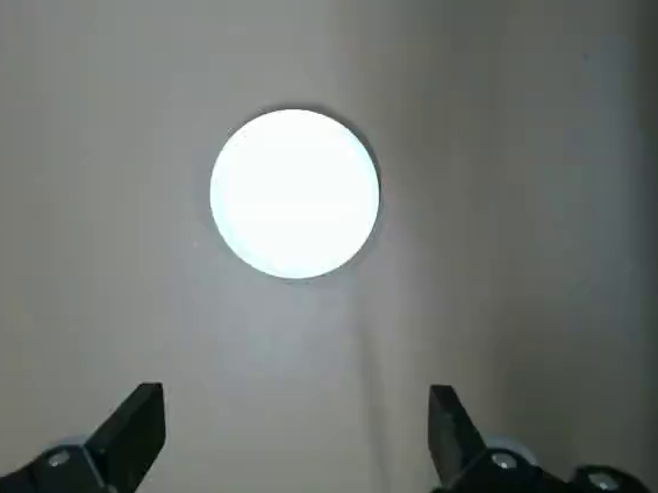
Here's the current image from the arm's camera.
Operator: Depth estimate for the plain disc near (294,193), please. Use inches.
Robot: 19.7 in
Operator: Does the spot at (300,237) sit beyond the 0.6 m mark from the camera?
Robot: no
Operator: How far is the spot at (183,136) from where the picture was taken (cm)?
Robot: 49.6 cm
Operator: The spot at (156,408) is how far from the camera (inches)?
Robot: 5.4 in
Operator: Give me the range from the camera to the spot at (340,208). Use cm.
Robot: 50.2 cm
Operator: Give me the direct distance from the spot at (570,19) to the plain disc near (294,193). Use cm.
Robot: 33.4 cm
